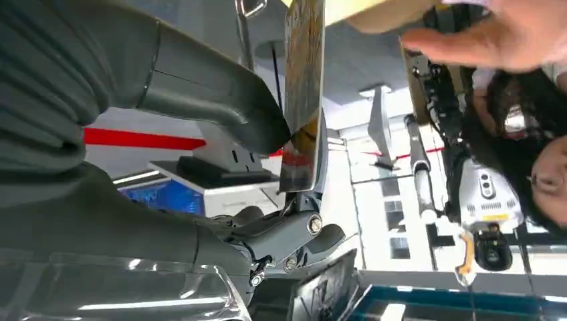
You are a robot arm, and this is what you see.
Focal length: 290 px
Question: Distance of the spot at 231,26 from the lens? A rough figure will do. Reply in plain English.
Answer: The depth is 4ft.

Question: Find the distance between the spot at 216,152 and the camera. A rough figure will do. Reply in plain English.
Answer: About 3ft from the camera.

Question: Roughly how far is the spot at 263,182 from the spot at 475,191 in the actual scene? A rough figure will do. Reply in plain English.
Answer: About 4ft, straight-line.

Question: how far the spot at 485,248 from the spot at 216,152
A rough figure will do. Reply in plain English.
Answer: About 5ft apart.

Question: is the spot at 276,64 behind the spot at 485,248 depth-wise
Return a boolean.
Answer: True

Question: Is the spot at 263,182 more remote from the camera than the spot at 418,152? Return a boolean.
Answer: False

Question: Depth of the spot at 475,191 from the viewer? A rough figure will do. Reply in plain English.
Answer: 5ft or so.

